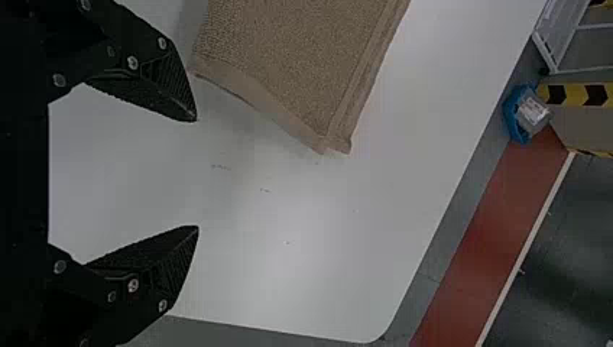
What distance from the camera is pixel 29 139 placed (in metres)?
0.10

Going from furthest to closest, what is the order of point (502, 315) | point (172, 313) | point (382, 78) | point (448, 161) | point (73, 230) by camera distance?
point (502, 315) → point (448, 161) → point (382, 78) → point (172, 313) → point (73, 230)

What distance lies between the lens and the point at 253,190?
11.37 inches

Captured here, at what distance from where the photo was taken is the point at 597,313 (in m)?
3.81

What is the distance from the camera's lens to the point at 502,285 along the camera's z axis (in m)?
2.37

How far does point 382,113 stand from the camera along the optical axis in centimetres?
34.4

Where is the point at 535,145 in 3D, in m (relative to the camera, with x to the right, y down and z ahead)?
(1.541, -0.185, 2.136)

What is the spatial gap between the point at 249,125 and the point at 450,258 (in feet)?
6.47

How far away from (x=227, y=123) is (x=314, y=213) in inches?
5.08

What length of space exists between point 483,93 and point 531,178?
2243 millimetres

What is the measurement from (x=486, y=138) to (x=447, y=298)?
3.430ft

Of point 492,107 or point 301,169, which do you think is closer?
point 301,169

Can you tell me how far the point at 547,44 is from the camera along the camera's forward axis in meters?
1.78

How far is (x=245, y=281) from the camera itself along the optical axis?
306mm

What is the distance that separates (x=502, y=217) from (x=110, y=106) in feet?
7.97

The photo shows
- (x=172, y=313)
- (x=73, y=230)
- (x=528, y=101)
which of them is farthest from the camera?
(x=528, y=101)

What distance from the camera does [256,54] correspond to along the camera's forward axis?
0.25m

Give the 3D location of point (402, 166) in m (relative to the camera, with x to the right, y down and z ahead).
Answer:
(0.110, -0.006, 0.378)

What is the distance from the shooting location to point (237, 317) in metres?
0.31

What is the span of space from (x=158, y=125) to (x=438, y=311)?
2206 mm

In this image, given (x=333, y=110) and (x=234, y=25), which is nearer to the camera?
(x=234, y=25)

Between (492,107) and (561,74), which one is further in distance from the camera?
(561,74)

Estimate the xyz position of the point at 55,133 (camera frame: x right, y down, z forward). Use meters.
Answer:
(-0.171, -0.026, 0.208)
